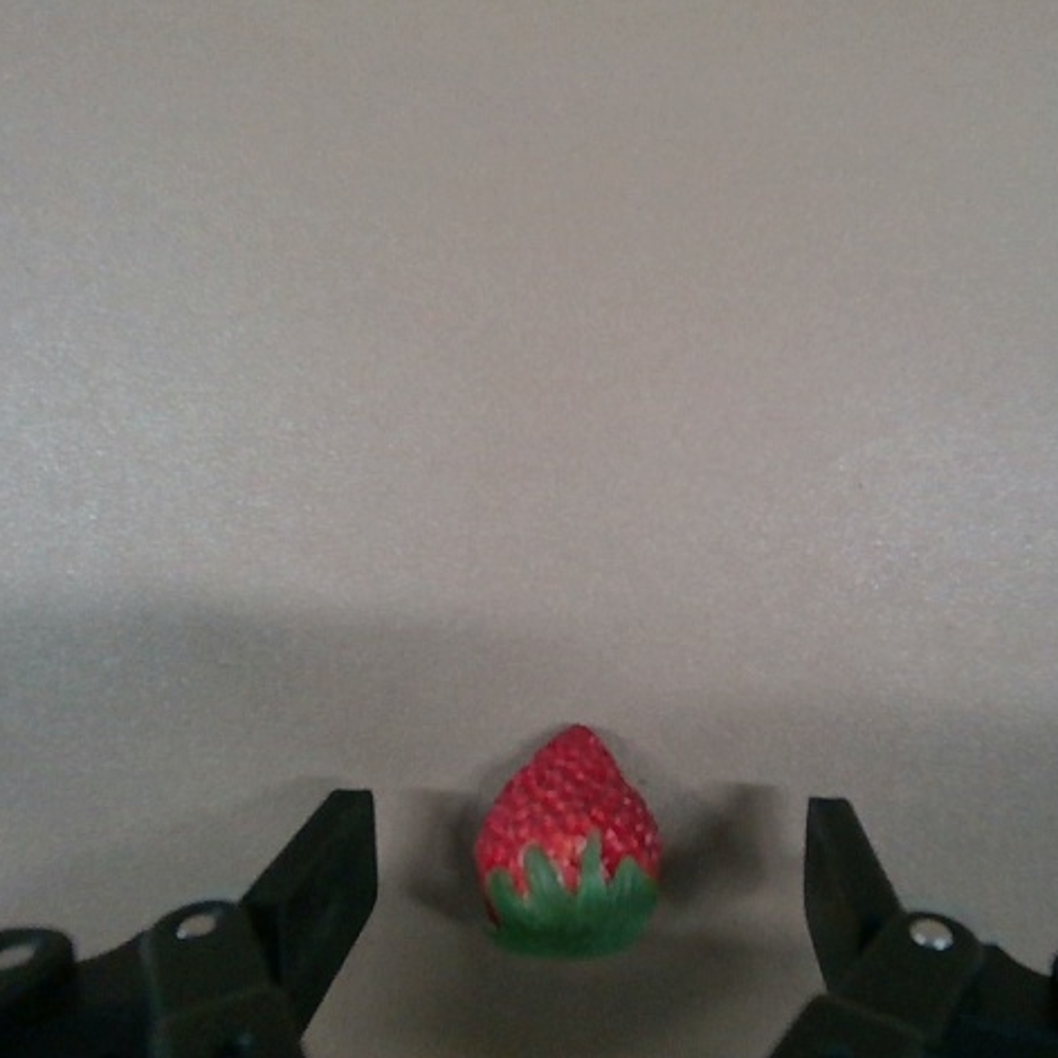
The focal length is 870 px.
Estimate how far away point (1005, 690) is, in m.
0.170
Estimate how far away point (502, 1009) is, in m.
0.159
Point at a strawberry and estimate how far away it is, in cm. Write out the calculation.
Position in the image: (564, 850)
Opposite edges: (544, 746), (592, 954)
Apparent size = sqrt((592 - 544)^2 + (954 - 746)^2) = 213 px
Physical size: about 3.5 cm
Distance from the camera = focal length * physical size / apparent size = 870 * 3.5 / 213 = 14.3 cm
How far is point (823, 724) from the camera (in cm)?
16.8
